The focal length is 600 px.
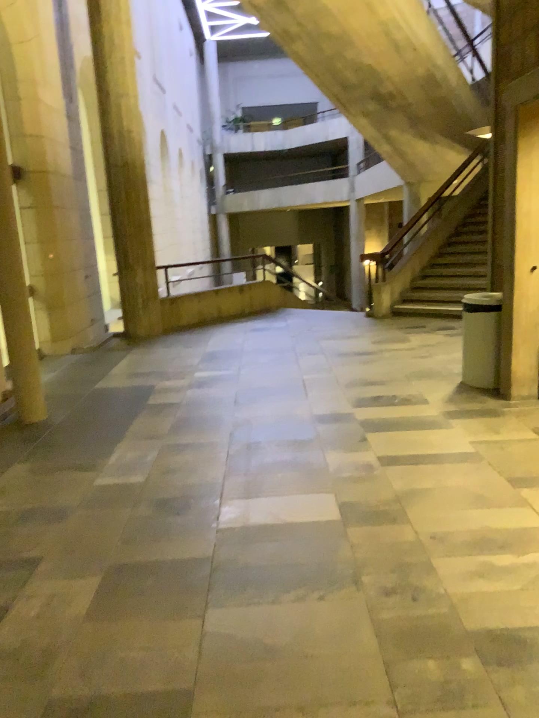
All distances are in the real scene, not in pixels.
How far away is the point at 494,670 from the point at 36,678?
1.44 metres

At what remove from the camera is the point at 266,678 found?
1.87 metres

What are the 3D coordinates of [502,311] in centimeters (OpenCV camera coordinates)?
(179, -30, 455)

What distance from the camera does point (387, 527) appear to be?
2.74 m

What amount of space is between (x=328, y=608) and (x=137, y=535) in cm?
103

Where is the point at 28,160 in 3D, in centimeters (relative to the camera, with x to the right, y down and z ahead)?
(-196, -156, 486)

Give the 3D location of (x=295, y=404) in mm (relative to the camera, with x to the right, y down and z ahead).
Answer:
(206, 411, 4641)

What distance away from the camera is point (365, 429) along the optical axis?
4.03m

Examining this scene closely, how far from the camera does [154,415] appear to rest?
4.56 metres

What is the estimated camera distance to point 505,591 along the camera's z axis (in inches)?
87.6

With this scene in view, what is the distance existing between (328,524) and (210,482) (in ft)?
2.64

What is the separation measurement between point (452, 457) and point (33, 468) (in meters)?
2.54

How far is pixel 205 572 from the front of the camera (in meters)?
2.46

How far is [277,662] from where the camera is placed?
6.35 ft

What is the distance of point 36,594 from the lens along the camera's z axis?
238cm

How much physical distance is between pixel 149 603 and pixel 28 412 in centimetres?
272

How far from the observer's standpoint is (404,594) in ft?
7.34

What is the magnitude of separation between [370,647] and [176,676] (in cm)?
63
